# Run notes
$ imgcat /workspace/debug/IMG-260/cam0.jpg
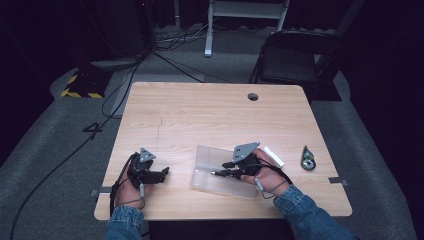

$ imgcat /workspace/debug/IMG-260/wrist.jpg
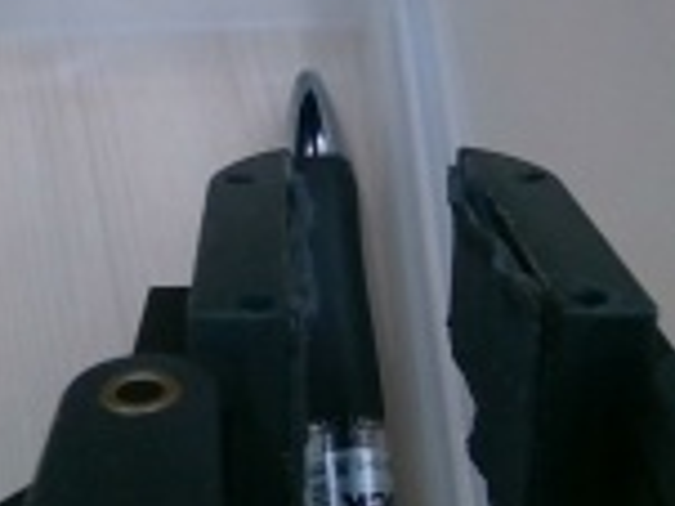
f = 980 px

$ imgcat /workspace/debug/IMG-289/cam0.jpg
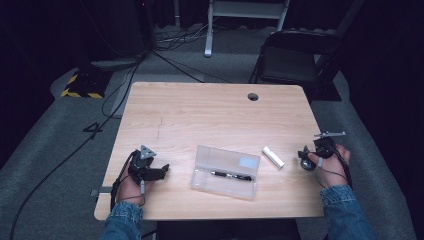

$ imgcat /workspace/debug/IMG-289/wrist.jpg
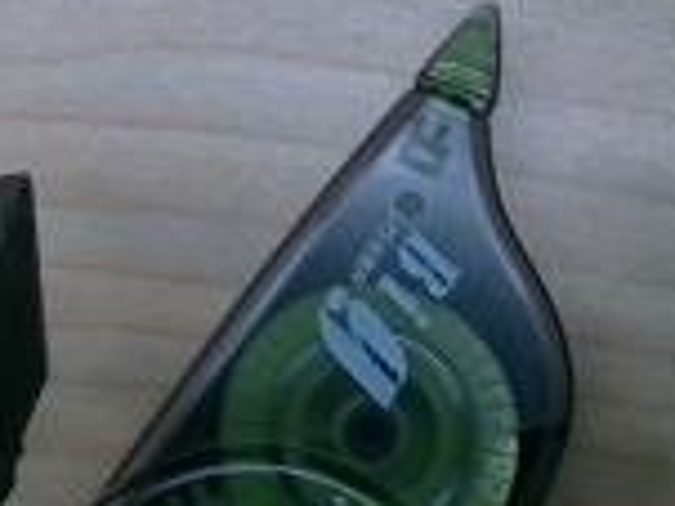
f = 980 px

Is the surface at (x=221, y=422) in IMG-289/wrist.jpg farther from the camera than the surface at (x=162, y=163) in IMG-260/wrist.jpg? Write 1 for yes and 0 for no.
0
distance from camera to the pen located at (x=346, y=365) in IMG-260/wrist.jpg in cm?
11.2 centimeters
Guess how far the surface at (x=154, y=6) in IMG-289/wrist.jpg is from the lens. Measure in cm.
12.7 centimeters
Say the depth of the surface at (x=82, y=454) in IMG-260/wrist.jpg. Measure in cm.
6.4 centimeters
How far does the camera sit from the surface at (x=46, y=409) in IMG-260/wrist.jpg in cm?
13.6 centimeters
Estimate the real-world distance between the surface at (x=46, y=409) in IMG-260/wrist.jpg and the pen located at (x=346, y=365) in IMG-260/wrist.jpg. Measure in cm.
4.9 centimeters
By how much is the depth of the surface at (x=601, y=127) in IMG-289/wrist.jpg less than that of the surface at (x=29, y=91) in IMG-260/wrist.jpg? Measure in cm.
2.6 centimeters
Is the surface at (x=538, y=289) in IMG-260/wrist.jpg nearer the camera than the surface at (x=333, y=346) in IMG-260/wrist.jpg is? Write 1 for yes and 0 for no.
1
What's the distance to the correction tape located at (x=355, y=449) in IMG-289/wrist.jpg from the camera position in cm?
10.1 centimeters
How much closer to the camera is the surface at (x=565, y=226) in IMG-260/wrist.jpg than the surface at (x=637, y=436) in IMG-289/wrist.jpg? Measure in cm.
3.5 centimeters
